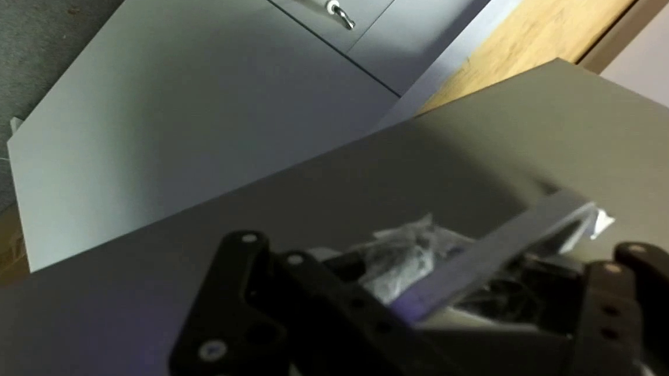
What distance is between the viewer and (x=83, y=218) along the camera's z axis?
2.255ft

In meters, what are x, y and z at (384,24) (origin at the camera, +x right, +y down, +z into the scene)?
(0.061, -0.202, 0.531)

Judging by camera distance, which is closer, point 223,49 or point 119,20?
point 223,49

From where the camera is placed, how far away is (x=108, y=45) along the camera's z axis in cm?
85.1

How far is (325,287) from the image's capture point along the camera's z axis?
0.326ft

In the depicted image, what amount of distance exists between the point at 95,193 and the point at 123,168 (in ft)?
0.218

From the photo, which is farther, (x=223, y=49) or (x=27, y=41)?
(x=27, y=41)

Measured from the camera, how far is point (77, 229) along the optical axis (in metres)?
0.688

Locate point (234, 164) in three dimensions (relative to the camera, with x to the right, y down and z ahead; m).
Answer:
(-0.134, -0.032, 0.570)

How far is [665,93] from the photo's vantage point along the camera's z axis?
543mm

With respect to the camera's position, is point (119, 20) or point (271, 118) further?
point (119, 20)

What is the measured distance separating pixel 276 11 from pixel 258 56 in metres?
0.078

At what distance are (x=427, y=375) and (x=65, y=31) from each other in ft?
3.761

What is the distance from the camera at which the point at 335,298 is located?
0.091 metres

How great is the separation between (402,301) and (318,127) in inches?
17.38

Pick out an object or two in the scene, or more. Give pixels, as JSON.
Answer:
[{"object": "bar handle", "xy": [482, 259]}]

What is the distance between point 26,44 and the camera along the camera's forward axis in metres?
0.942

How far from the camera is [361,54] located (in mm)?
533
